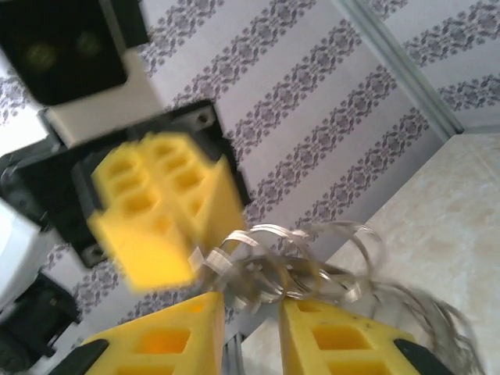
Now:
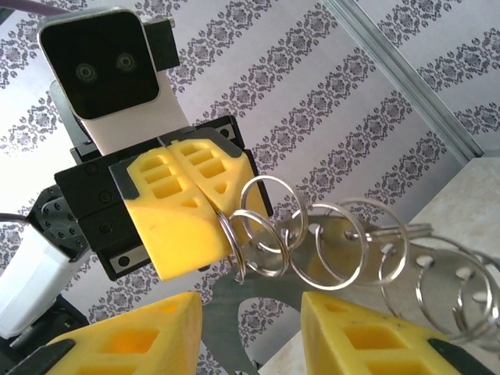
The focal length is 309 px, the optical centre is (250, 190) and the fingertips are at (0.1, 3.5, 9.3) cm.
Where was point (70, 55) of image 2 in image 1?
[22, 33]
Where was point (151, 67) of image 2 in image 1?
[115, 49]
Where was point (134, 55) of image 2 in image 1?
[96, 34]
